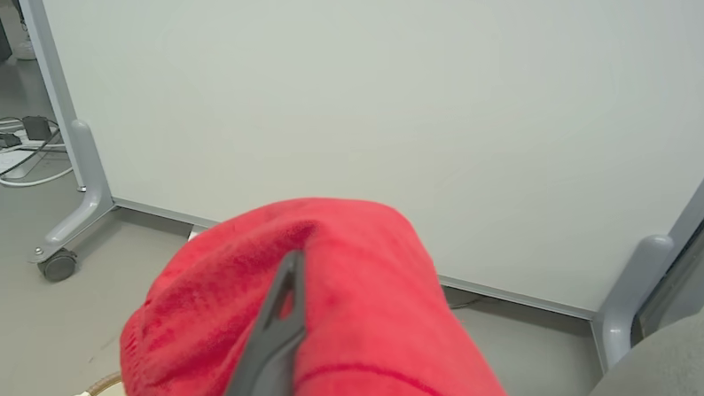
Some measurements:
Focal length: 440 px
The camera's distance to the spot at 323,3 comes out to 56.1cm.
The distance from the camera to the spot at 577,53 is 52.1cm.
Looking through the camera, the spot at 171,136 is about 73.0cm away.
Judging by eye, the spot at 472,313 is 78.1cm from the camera.
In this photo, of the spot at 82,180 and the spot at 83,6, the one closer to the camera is the spot at 83,6.
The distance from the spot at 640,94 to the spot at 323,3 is 38.8cm.
